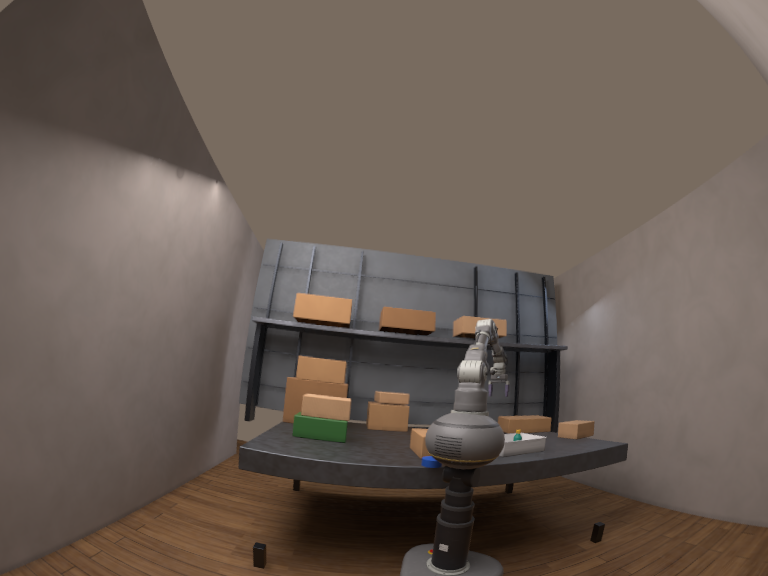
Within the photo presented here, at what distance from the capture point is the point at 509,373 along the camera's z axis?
3.187 meters

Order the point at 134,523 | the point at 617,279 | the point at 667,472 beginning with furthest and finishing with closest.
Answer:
the point at 617,279
the point at 667,472
the point at 134,523

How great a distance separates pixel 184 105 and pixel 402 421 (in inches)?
112.55

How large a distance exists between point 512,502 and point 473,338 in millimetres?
1702

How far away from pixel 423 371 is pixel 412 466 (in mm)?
1799

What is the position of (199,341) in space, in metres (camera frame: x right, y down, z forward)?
(-1.543, 0.447, 2.297)

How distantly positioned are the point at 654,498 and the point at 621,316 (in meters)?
1.815

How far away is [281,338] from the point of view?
3.038 metres

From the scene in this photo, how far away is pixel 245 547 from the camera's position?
4.113ft

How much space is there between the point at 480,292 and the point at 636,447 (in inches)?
93.35

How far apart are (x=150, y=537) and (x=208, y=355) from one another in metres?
1.702

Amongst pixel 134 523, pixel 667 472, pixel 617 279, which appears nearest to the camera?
pixel 134 523

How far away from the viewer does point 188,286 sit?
2.056 meters

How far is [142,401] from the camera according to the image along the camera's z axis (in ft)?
4.819

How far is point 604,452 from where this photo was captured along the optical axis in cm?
140.8

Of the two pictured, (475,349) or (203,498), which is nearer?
(475,349)

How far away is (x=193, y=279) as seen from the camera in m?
2.125

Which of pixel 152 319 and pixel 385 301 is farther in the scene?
pixel 385 301

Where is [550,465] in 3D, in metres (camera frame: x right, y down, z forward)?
(0.913, 0.973, 1.368)

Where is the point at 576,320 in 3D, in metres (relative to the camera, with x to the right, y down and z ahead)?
(2.321, 0.392, 3.296)

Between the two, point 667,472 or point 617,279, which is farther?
point 617,279

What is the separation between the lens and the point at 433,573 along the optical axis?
93.8 centimetres

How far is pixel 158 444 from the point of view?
5.232ft
